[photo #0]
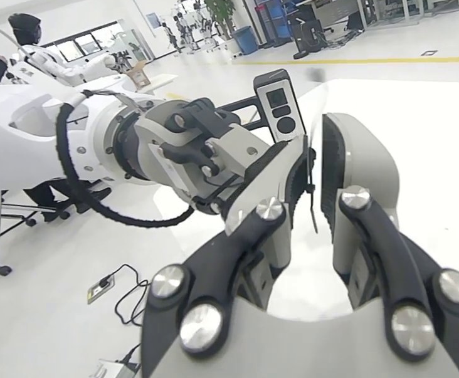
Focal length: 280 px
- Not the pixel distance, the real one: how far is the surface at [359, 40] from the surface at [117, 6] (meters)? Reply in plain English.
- 5.49m
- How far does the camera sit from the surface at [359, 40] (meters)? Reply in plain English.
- Around 3.04m.
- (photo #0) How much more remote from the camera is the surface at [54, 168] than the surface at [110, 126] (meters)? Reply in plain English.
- My estimate is 0.06m.
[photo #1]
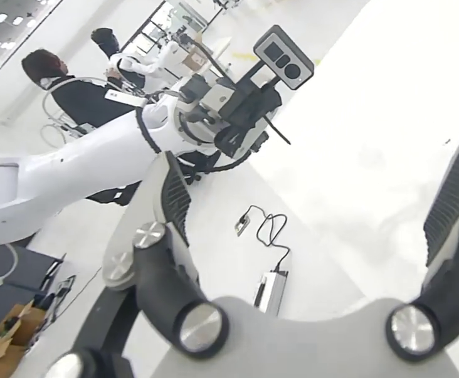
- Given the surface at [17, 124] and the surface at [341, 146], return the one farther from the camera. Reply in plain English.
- That's the surface at [17, 124].
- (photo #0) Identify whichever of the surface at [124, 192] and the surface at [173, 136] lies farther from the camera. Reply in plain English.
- The surface at [124, 192], I'd say.
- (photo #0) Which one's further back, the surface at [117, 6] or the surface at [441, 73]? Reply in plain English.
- The surface at [117, 6], it's more distant.
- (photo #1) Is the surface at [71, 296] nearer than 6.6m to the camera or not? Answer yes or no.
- yes
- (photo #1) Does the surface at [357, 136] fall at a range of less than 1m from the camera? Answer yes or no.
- yes
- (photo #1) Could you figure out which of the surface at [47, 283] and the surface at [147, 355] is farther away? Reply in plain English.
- The surface at [47, 283] is farther.
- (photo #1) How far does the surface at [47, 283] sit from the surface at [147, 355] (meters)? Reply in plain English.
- Approximately 3.11m.
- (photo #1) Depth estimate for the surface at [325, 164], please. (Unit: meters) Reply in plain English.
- Estimated at 0.47m.
